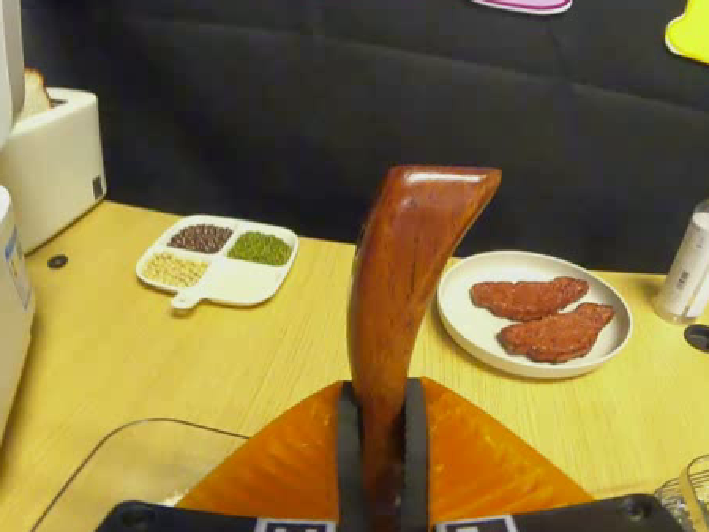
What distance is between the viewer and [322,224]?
0.713m

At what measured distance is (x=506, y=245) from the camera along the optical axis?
2.306 ft

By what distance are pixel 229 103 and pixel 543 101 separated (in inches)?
16.29

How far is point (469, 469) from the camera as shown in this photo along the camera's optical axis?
0.321 feet

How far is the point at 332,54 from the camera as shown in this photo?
1.863 feet

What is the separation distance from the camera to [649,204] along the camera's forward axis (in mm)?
651

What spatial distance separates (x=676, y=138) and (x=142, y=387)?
2.392 feet

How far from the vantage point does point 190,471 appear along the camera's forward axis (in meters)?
0.316

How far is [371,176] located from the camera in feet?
2.167

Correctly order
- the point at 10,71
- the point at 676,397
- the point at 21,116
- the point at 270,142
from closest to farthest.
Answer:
the point at 10,71 → the point at 676,397 → the point at 21,116 → the point at 270,142

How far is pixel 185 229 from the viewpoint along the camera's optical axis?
1.921ft

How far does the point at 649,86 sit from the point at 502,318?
409 millimetres

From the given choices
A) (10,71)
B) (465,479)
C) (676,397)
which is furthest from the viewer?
(676,397)

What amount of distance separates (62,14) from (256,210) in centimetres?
44.5

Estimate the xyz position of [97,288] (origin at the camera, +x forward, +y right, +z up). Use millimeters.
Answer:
(487, -271, -39)

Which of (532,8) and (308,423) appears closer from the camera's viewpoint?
(308,423)

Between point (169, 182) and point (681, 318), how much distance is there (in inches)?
27.46

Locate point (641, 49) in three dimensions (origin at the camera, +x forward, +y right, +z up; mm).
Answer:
(521, 379, 301)

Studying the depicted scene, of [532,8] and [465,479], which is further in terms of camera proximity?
[532,8]

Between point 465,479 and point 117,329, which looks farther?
point 117,329

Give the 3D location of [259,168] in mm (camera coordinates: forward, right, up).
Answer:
(671, -131, 149)

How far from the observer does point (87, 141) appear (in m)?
0.568

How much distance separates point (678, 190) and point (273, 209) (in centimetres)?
60.2
